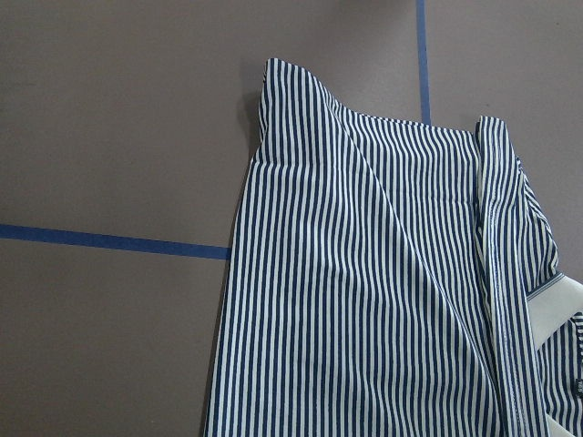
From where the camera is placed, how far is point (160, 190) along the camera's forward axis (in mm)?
335

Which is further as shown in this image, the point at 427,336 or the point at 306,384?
the point at 427,336

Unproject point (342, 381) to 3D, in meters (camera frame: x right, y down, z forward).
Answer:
(0.039, 0.122, 0.322)

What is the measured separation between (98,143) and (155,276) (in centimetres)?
11.6

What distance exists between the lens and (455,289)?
369mm

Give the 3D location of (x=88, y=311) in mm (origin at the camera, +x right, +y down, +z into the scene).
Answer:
(-143, 64, 298)

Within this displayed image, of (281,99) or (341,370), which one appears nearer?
(341,370)

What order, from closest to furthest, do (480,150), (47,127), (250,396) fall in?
(250,396) → (47,127) → (480,150)

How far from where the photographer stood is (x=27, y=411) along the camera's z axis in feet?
0.895

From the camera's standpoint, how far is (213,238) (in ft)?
1.095

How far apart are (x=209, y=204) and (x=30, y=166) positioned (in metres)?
0.135

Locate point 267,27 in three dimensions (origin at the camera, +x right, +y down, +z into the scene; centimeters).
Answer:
(-2.3, -18.5, 40.5)

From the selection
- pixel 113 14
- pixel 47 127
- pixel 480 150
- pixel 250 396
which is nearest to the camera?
pixel 250 396

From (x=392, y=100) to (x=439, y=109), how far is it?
0.052 metres

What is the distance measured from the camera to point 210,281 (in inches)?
12.73

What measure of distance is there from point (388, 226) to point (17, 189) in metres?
0.289

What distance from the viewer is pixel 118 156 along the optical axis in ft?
1.099

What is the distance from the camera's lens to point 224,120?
0.367 meters

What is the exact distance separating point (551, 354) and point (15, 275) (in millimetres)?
437

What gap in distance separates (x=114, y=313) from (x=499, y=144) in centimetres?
37.8

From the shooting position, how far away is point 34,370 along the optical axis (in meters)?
0.280

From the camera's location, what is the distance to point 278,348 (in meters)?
0.320

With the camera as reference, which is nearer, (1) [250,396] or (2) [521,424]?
(1) [250,396]
